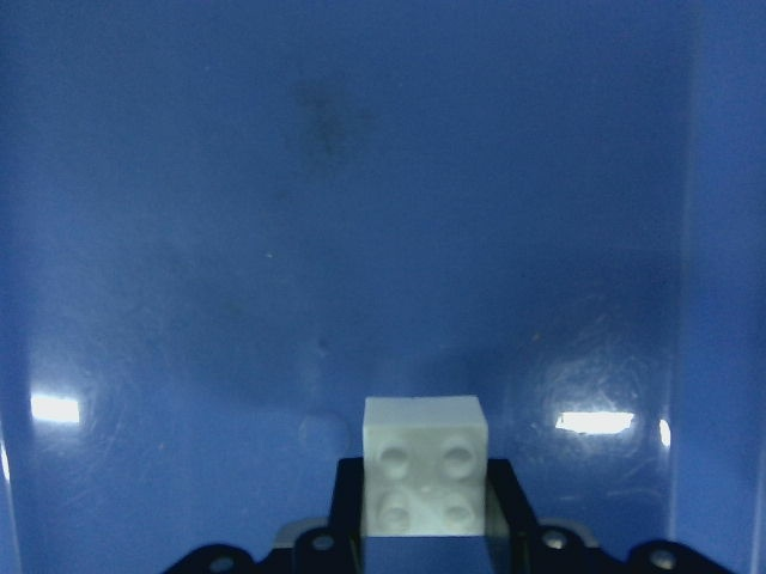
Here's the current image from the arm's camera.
1. What's the range from the camera to the block (millimetres)? Answer in JSON.
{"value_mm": 139}
2. Teleop question: on the wrist feed, do I drive up or down to aim at the block? Answer in JSON.
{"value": "up"}
3. Find the left/right offset of the block relative to the tips of the gripper. Give it in millimetres. Answer in JSON. Positive means right.
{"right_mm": -3}
